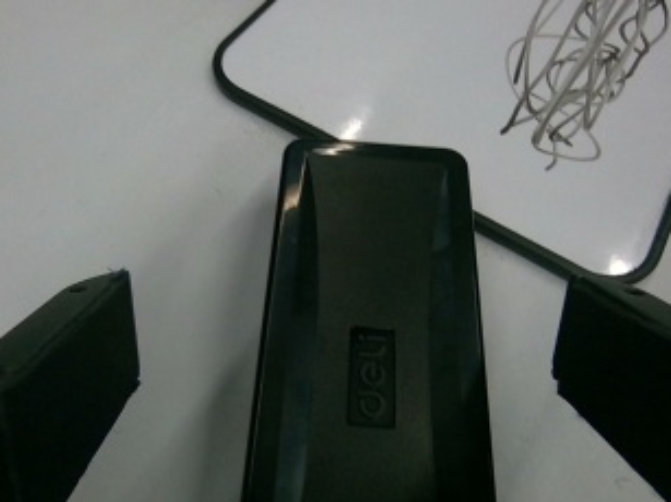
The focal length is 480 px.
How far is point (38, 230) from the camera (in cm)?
14.9
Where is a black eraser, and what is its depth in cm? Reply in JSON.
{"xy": [377, 337], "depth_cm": 10.5}
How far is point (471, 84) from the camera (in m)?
0.171
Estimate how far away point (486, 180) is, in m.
0.153
